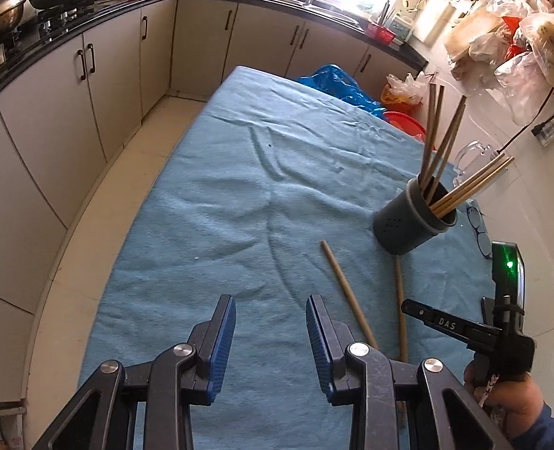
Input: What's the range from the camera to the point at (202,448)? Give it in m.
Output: approximately 0.149 m
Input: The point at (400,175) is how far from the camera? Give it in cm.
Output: approximately 43.6 cm
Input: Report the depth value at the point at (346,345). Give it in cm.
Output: approximately 8.2 cm
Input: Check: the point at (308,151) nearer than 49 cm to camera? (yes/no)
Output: yes
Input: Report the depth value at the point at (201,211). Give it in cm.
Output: approximately 27.4 cm
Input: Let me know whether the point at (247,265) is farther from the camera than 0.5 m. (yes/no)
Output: no
